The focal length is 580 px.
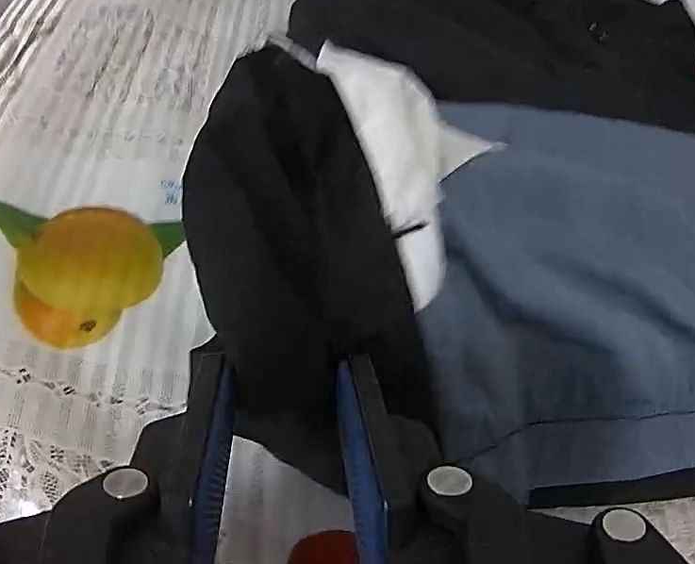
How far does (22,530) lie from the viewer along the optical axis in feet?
0.226

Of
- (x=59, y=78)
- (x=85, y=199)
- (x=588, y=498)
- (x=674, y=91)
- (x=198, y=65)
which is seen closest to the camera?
(x=588, y=498)

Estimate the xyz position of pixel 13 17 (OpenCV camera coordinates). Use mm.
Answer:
(-183, -144, 256)

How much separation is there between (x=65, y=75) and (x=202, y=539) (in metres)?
0.242

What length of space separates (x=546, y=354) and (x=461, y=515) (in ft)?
0.417

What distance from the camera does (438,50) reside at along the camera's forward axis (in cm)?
28.9

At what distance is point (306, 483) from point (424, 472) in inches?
4.05

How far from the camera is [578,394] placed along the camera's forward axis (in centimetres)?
18.8

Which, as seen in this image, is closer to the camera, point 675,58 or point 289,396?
point 289,396

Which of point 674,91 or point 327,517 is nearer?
point 327,517

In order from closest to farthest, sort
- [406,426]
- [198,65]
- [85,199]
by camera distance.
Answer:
[406,426], [85,199], [198,65]

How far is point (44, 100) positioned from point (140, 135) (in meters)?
0.052

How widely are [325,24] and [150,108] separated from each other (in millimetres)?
102

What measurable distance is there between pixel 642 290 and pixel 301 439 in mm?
155

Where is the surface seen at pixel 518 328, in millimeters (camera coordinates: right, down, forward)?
(58, 16, 190)

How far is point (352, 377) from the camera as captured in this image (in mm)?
109

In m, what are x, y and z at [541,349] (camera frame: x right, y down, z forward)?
(0.067, 0.024, 0.190)

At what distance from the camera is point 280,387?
11.5 cm

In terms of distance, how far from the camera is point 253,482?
0.172 m

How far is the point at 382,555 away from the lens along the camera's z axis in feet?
0.240

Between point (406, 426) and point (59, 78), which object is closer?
point (406, 426)

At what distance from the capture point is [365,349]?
0.122 m

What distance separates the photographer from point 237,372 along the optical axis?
0.369ft
